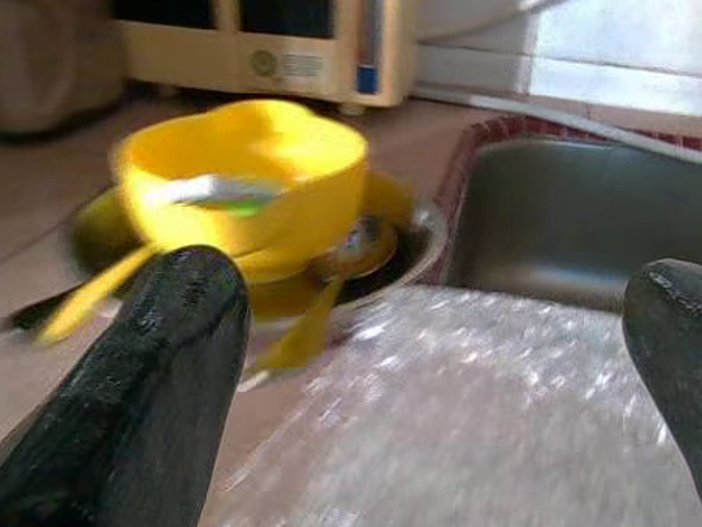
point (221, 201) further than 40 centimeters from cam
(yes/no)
No
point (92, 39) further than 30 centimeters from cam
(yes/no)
Yes
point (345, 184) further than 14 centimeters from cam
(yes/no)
Yes
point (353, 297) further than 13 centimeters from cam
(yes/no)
Yes
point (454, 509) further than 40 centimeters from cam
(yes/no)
No
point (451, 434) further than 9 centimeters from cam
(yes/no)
Yes
